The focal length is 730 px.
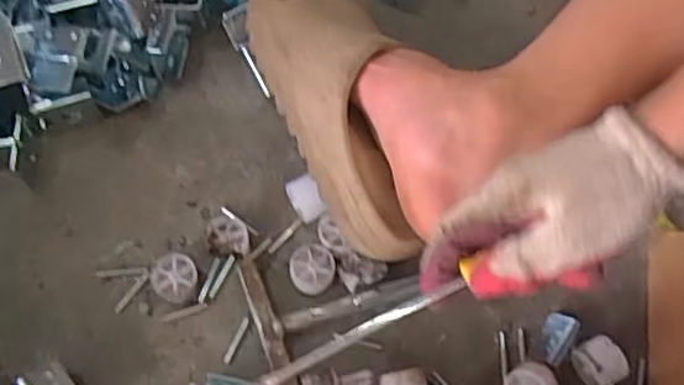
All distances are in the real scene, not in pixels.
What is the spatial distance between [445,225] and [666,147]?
4.93 inches

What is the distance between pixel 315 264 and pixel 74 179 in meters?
0.22

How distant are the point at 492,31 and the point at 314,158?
245 mm

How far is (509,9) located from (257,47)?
0.26m

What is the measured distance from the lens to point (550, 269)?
388mm

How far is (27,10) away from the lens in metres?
0.63

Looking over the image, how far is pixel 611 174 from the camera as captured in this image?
15.07 inches

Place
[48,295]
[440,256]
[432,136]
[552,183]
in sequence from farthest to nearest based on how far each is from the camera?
[48,295] → [432,136] → [440,256] → [552,183]

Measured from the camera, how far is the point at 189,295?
0.56 m

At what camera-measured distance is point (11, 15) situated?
2.037 feet

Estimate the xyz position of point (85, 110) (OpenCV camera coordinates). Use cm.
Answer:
(-21.7, -7.0, 61.9)

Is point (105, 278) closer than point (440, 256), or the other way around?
point (440, 256)

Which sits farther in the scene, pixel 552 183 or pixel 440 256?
pixel 440 256

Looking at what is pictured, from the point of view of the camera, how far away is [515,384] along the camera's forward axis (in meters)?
0.53

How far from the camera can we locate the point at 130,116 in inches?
24.83

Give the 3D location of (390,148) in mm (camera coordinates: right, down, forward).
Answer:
(35, -32, 528)

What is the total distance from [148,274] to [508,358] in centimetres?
28.4

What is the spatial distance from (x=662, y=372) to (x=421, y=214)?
0.752 ft

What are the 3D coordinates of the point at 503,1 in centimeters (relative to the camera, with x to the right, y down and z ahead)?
(15.3, -18.1, 69.4)

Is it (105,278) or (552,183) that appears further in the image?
(105,278)

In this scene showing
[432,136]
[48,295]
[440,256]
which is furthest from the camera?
[48,295]

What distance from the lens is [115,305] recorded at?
1.858 ft

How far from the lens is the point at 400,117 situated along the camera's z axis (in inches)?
20.57
